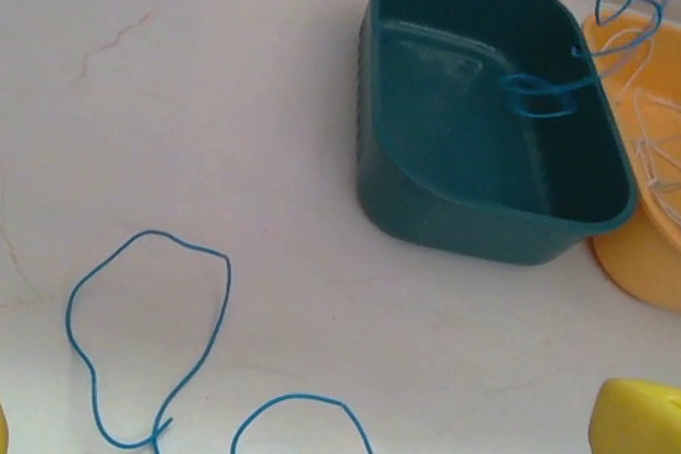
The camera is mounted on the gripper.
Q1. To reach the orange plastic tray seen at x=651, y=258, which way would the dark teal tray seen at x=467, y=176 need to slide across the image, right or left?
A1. right

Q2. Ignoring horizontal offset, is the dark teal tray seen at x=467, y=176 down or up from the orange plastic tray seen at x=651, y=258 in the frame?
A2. up

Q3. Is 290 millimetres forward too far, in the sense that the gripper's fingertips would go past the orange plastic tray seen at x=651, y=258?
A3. yep

